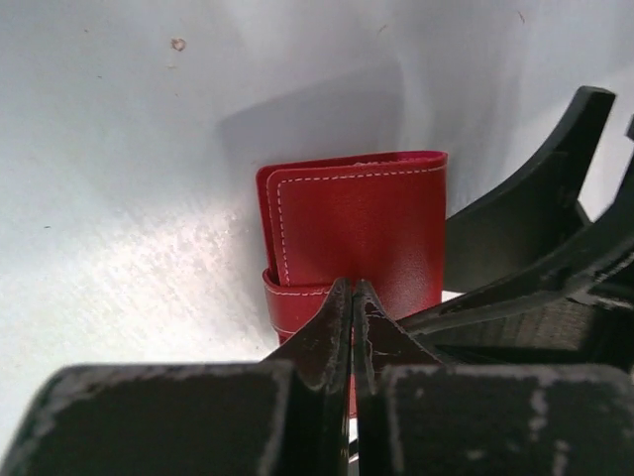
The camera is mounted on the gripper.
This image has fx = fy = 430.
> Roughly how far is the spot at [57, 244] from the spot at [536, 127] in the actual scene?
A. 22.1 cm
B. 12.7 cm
A. 22.1 cm
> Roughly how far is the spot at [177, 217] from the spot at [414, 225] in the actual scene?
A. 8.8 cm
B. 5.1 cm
A. 8.8 cm
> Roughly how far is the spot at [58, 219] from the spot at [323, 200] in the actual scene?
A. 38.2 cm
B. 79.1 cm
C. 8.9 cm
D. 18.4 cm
C. 8.9 cm
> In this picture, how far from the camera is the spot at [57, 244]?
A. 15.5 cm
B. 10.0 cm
A. 15.5 cm
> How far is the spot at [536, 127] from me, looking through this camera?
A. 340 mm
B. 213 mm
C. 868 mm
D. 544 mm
B. 213 mm
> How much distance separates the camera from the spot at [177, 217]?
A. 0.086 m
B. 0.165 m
B. 0.165 m
